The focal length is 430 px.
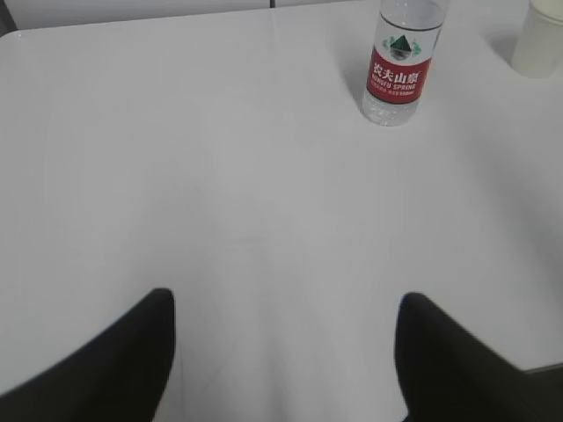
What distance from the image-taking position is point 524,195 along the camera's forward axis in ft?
1.329

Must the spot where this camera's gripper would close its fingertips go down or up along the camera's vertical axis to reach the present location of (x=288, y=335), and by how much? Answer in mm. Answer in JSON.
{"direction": "down", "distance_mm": 71}

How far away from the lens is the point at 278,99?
1.634 feet

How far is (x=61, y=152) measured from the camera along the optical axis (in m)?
0.442

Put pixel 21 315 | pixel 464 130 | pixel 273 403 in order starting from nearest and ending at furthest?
pixel 273 403, pixel 21 315, pixel 464 130

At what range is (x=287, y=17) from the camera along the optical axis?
611 millimetres

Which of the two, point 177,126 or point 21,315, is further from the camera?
point 177,126

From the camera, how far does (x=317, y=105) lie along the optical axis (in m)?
0.491

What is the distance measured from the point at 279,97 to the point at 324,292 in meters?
0.250

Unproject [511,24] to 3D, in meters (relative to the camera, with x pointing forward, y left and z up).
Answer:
(0.597, -0.315, 0.236)

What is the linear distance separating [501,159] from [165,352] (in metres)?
0.416

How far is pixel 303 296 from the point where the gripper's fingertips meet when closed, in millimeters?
226

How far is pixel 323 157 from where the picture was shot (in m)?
0.438

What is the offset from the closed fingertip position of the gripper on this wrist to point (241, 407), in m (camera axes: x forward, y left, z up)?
(0.170, 0.029, -0.109)

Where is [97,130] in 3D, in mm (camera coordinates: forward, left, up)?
(463, 195, 70)

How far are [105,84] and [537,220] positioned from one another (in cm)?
47.7

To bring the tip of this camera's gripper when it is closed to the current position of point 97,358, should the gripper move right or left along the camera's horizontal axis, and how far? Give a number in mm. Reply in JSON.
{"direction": "left", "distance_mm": 37}

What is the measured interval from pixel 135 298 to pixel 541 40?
0.504 m

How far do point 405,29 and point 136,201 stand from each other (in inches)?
11.28

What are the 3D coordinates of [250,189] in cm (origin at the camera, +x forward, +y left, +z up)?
(41.1, 2.9, 0.7)

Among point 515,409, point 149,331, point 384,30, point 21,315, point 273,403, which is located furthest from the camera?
point 384,30

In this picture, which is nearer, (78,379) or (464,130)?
(78,379)

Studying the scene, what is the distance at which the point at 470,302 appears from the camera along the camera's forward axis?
33.7cm

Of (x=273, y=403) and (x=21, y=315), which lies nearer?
(x=273, y=403)

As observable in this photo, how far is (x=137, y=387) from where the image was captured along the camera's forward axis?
93 mm

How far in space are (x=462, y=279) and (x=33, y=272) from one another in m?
0.346

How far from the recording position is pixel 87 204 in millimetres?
399
